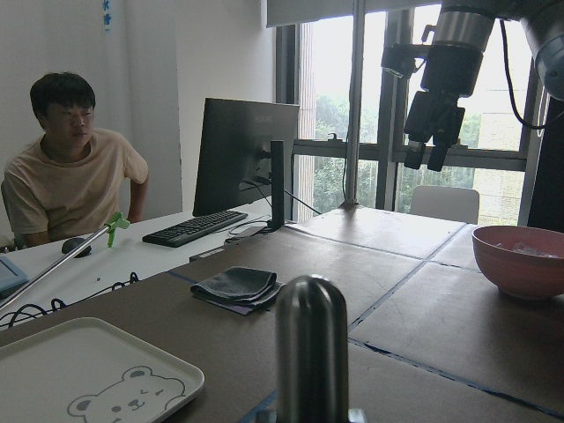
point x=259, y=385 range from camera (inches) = 19.1
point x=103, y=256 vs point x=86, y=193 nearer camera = point x=103, y=256
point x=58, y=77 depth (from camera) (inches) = 58.4
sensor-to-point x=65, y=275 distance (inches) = 40.7
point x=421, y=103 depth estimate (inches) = 22.4
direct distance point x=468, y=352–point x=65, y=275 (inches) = 36.7
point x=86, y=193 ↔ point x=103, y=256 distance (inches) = 24.5
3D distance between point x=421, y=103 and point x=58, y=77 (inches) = 55.2
